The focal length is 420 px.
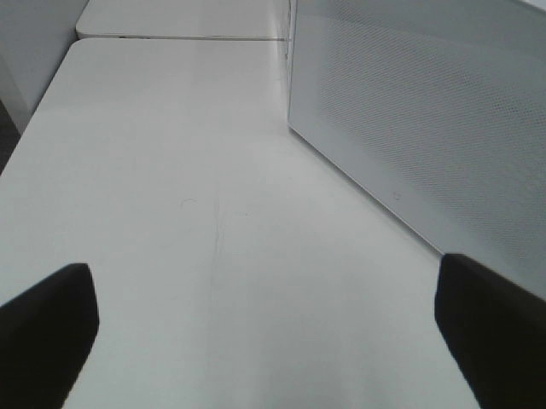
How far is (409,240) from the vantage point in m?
0.438

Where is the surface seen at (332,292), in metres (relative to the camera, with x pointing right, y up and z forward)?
(0.057, -0.101, 0.397)

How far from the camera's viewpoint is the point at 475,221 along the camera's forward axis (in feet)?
1.184

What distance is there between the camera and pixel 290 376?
0.346 metres

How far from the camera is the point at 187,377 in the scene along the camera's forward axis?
0.344 m

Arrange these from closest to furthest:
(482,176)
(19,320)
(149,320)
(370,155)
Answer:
1. (19,320)
2. (482,176)
3. (149,320)
4. (370,155)

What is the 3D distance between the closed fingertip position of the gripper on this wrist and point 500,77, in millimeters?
253

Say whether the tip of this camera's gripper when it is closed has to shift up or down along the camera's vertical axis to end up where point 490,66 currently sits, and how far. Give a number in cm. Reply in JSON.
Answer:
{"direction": "up", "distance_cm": 11.3}

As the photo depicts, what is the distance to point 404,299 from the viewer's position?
0.393 metres

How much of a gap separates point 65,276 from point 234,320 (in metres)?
0.289

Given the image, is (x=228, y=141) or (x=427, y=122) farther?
(x=228, y=141)

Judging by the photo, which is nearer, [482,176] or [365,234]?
[482,176]

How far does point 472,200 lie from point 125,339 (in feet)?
1.038

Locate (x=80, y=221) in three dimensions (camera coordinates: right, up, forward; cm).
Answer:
(-20.2, -3.7, 44.9)

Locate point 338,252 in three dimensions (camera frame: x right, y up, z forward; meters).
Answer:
(0.068, -0.068, 0.427)

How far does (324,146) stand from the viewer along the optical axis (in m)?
0.501

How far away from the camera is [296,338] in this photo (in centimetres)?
36.7

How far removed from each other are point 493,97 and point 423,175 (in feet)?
0.339

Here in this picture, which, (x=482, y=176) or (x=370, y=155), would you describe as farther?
(x=370, y=155)

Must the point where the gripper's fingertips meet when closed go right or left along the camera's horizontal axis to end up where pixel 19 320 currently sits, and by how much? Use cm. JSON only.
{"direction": "left", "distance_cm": 5.2}

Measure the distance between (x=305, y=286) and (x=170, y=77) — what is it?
1.281 ft

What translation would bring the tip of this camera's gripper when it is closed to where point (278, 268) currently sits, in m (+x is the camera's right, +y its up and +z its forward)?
(0.007, -0.050, 0.293)

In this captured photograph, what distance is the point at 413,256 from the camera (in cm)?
42.4

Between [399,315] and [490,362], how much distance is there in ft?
0.989

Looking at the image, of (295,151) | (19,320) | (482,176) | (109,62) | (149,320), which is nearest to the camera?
(19,320)

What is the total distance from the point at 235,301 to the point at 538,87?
0.290 m

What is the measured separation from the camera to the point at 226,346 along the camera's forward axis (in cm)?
36.2
